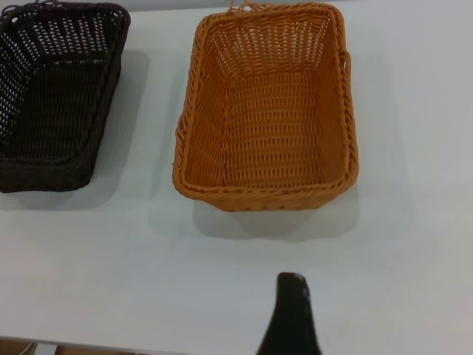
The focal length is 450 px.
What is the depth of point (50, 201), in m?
0.601
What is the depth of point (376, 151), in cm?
56.4
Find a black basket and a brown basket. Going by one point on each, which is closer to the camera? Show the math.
Black basket: at (55, 97), depth: about 68.3 cm
Brown basket: at (267, 111), depth: about 61.7 cm
Compare the depths: 61.7 < 68.3
Answer: brown basket
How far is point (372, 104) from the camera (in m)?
0.604
